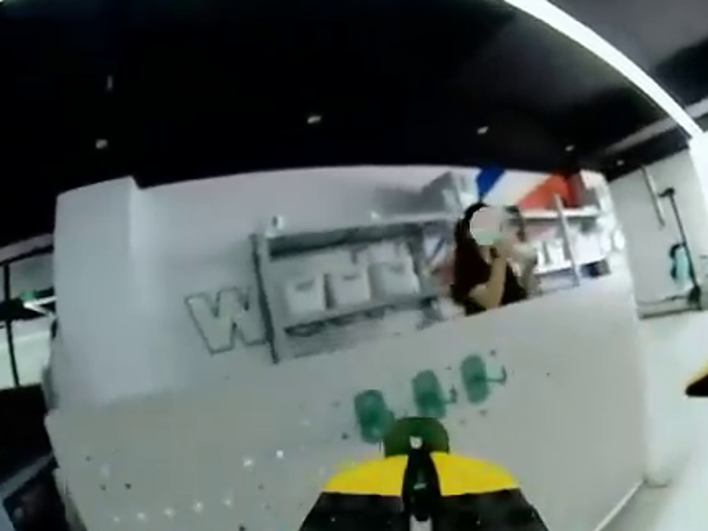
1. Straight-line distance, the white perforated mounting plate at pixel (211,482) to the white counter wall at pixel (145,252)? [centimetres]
268.7
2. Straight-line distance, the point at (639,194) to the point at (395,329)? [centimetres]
397.7
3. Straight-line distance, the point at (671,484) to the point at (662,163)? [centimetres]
536.8
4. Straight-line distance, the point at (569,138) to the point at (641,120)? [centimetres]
125.8
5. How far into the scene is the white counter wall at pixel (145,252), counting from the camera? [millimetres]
2390
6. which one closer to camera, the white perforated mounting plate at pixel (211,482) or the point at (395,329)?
white perforated mounting plate at pixel (211,482)
